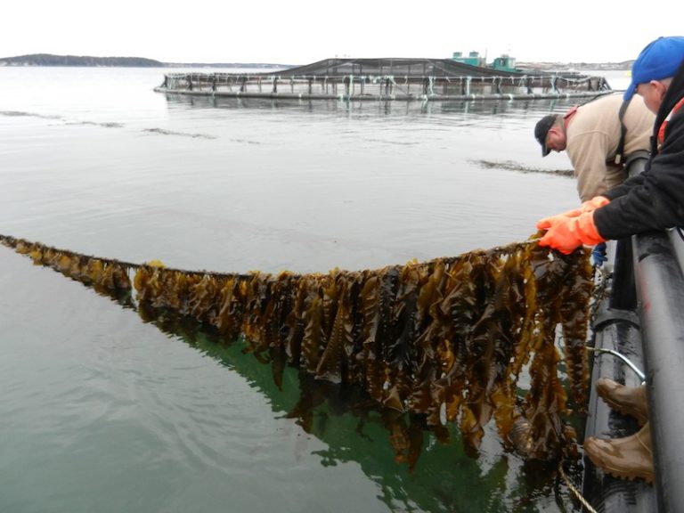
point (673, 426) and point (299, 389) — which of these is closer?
point (673, 426)

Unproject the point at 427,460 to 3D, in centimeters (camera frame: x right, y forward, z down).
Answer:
(60, 327, 141)

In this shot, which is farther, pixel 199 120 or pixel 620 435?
pixel 199 120

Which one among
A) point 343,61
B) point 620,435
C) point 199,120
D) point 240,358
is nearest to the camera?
point 620,435

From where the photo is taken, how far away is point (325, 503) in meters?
2.98

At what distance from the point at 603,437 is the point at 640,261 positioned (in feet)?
4.11

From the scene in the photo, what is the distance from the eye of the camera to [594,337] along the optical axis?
3758mm

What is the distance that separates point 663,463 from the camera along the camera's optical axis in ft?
3.56

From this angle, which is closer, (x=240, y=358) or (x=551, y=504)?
(x=551, y=504)

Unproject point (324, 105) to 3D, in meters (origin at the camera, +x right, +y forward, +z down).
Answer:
(-1.38, 37.41, -11.97)

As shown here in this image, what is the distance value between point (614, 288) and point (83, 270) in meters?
6.17

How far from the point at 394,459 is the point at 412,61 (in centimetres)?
4385

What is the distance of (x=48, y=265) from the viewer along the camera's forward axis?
675cm

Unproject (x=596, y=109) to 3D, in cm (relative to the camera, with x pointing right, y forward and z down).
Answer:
(223, 413, -129)

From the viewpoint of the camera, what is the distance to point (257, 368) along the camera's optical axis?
4.40 metres

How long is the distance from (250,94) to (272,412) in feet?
135

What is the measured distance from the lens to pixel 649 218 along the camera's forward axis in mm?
1983

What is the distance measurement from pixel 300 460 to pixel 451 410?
1.14 meters

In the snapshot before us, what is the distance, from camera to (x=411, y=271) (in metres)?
3.00

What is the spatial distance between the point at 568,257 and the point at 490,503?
5.15 ft

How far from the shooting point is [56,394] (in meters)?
4.06

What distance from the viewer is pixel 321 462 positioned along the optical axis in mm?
3311

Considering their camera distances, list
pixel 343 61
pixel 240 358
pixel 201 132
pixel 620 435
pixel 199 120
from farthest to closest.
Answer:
pixel 343 61 > pixel 199 120 > pixel 201 132 > pixel 240 358 > pixel 620 435
